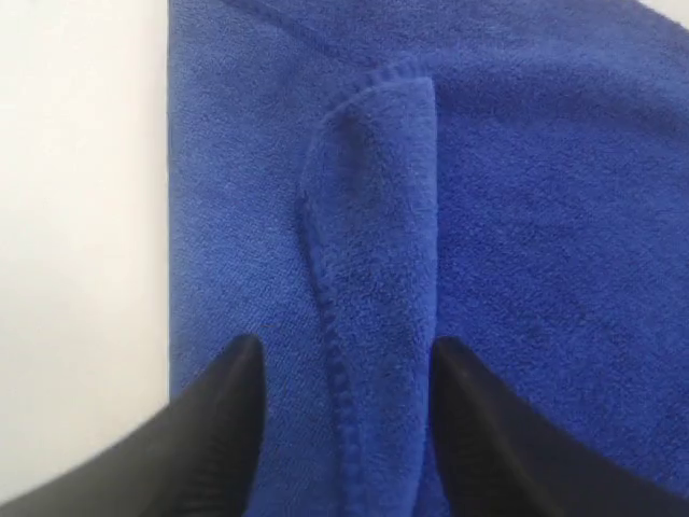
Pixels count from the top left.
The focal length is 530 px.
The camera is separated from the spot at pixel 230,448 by 3.6 inches.
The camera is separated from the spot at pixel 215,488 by 3.2 inches.
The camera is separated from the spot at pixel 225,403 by 3.5 inches.
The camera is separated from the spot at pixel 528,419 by 3.3 inches.
